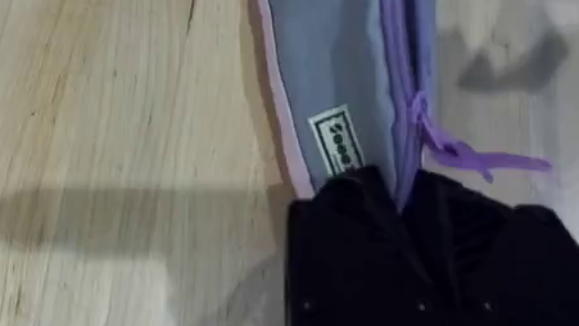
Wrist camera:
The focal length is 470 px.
[request] Compare the bag at column 338, row 51 with the surface at column 63, row 263: which one is closer to the camera? Return JSON.
[reply] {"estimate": "bag at column 338, row 51"}
[request] Compare the surface at column 41, row 19 with the small label at column 338, row 141: which one is closer to the camera? Return JSON.
[reply] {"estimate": "small label at column 338, row 141"}
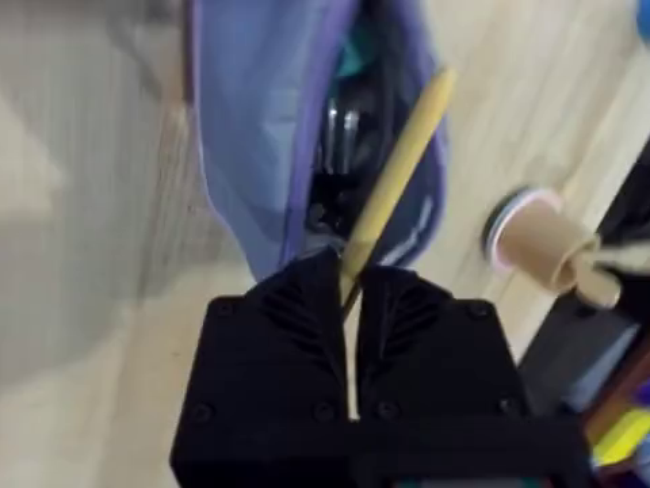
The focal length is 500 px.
[request] Compare the surface at column 96, row 178 with the surface at column 465, row 156: which one is closer to the camera? Return JSON.
[reply] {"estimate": "surface at column 96, row 178"}
[request] Compare the surface at column 33, row 113 with the surface at column 225, row 29: which one is closer to the camera? Return JSON.
[reply] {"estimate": "surface at column 225, row 29"}
